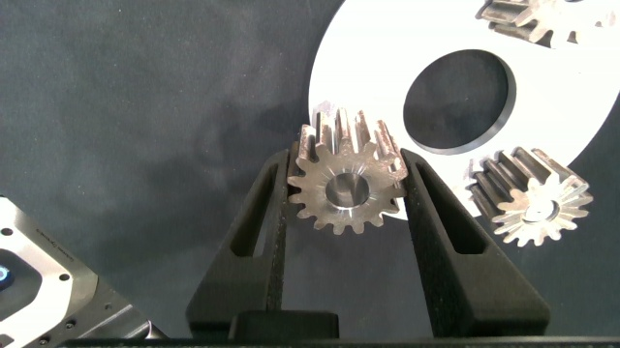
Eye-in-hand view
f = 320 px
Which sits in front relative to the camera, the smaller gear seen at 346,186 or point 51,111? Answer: The smaller gear seen at 346,186
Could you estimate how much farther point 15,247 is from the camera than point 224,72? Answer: 12.0 cm
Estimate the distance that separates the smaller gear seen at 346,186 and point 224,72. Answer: 8.3 cm
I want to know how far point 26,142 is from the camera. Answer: 17.2 cm
